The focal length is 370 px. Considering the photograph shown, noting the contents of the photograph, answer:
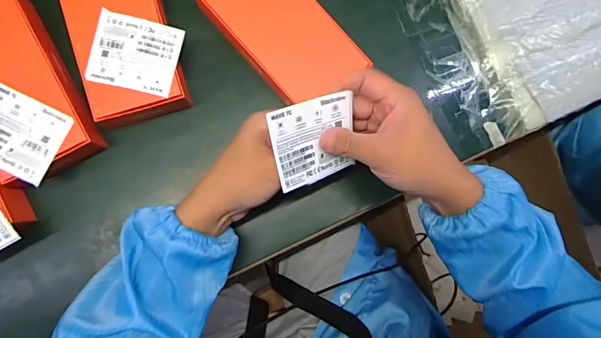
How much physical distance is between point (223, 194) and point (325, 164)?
0.093 m

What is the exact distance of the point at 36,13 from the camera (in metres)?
0.399

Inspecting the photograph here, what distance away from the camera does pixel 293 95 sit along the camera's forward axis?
1.241 ft

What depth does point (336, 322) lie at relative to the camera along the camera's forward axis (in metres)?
0.549

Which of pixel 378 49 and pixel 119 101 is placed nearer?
pixel 119 101

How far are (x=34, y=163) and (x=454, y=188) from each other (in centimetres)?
39.1

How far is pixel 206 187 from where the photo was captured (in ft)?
1.067

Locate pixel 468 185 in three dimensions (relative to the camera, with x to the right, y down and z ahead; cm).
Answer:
(14.8, 1.5, 33.1)

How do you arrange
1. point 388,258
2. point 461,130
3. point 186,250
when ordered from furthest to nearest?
point 388,258
point 461,130
point 186,250

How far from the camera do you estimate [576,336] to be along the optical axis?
295 mm

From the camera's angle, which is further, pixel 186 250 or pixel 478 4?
pixel 478 4

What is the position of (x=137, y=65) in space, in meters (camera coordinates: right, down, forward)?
(-0.160, -0.101, 0.367)

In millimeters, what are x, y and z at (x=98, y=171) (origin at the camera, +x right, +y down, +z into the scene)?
(-215, 2, 399)

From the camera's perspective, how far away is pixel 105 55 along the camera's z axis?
1.202 feet

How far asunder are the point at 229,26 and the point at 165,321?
289 mm

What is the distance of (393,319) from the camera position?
531mm

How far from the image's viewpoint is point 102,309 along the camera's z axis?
1.094 ft

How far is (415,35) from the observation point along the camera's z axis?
44.5cm

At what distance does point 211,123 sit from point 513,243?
0.318m

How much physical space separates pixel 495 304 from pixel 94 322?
1.247 ft

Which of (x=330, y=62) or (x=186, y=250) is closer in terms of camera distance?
(x=186, y=250)

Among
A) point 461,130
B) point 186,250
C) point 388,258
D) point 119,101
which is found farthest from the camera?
point 388,258

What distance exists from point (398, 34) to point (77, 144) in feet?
1.217
